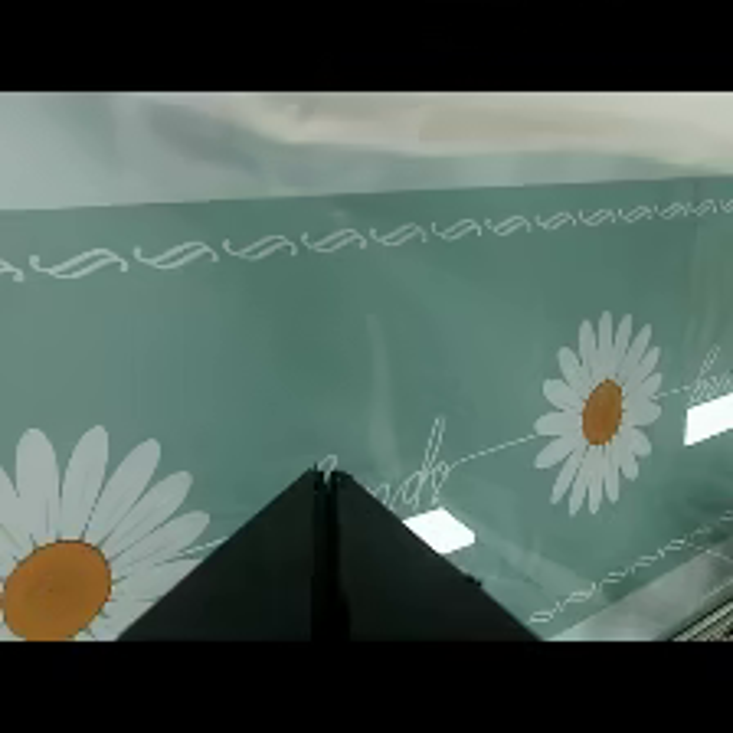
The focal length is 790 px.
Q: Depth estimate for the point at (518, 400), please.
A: 398 millimeters
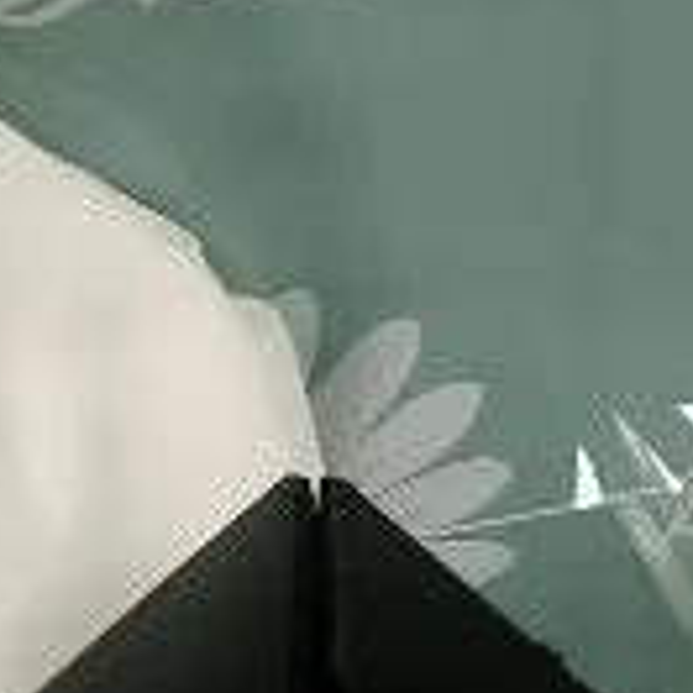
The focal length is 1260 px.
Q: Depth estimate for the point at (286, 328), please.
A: 232 millimeters
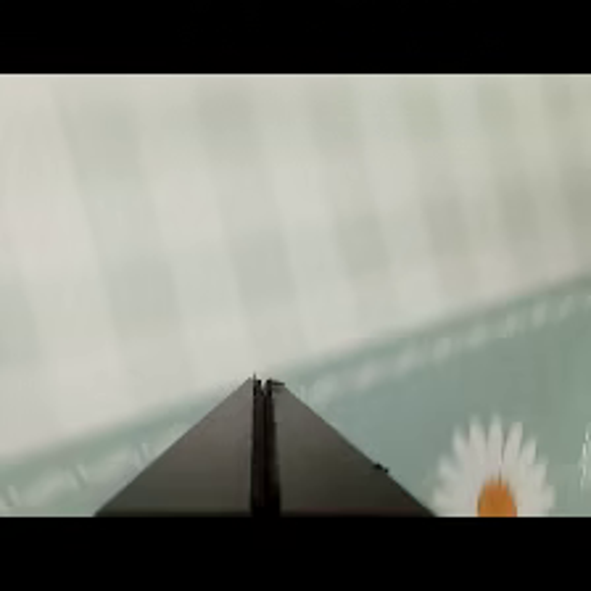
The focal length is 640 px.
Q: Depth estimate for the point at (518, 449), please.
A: 461 millimeters
